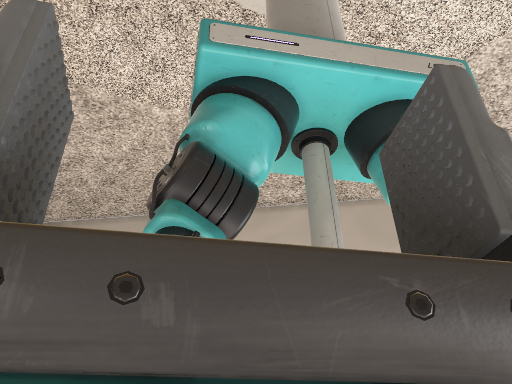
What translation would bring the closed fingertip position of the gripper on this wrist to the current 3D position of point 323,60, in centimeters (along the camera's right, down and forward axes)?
(11.1, -18.2, 60.9)

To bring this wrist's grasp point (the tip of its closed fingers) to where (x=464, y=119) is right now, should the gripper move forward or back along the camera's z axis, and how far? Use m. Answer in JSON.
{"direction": "back", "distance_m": 0.019}

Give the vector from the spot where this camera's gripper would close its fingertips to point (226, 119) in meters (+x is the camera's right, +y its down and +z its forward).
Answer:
(-0.042, -0.082, 0.574)

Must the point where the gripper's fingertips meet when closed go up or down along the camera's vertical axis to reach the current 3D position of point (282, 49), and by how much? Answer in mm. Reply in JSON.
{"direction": "up", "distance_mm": 198}

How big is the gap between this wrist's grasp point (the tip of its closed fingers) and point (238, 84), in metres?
0.619

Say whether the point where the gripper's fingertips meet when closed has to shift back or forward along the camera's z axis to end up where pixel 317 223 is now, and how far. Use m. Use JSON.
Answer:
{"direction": "forward", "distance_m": 0.624}

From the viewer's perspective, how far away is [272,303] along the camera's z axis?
65 millimetres

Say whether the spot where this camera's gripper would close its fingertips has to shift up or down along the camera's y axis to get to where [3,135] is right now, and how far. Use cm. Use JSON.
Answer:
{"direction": "down", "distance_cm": 1.8}

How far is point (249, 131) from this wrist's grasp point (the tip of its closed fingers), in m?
0.588

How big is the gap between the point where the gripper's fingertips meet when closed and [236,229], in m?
0.533

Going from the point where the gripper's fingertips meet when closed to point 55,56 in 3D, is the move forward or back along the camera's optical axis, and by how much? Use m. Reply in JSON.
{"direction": "back", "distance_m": 0.019}

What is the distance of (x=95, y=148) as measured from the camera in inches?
83.04

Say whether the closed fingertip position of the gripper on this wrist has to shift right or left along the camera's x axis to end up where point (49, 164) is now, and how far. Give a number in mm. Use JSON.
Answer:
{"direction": "left", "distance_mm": 48}

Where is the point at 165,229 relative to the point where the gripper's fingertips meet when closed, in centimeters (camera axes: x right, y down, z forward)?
(-11.5, 7.7, 47.1)

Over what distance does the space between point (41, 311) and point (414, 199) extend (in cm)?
9.7

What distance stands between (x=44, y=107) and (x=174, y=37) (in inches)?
64.76

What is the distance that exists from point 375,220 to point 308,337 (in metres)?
2.429

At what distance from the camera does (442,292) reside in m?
0.072

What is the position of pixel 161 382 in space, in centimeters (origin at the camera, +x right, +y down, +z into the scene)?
(-1.2, 2.4, 5.8)

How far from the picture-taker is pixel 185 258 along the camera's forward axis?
6.6cm
